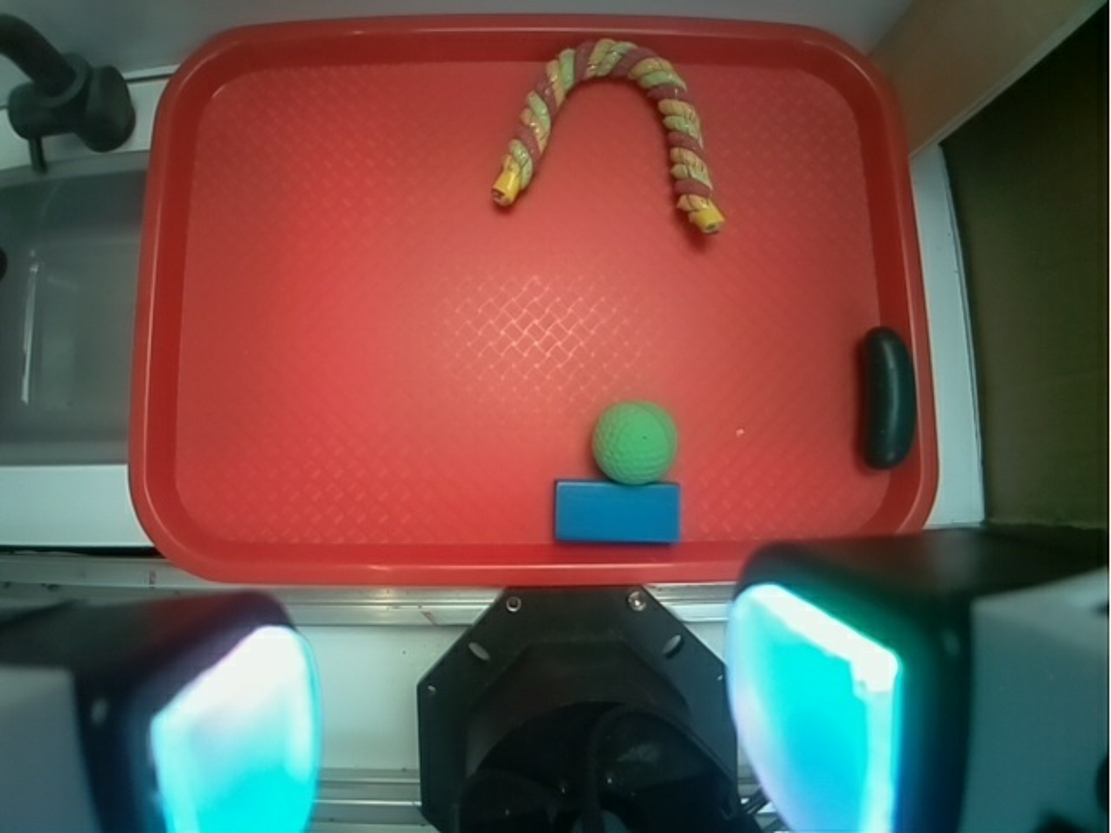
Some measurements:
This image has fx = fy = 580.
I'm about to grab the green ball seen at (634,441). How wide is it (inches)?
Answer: Roughly 1.6 in
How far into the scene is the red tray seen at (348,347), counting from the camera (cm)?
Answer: Roughly 30.0 cm
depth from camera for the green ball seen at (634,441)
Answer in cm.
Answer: Roughly 27.9 cm
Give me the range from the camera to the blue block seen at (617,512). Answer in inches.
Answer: Roughly 11.2 in
